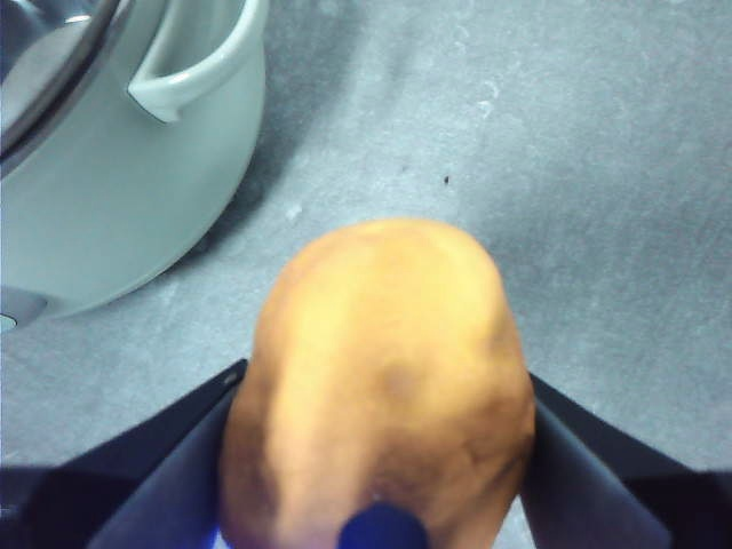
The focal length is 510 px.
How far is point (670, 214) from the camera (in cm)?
26.8
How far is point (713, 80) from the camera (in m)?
0.28
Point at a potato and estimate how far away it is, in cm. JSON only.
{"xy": [383, 390], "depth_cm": 8.0}
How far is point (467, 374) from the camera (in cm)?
8.4
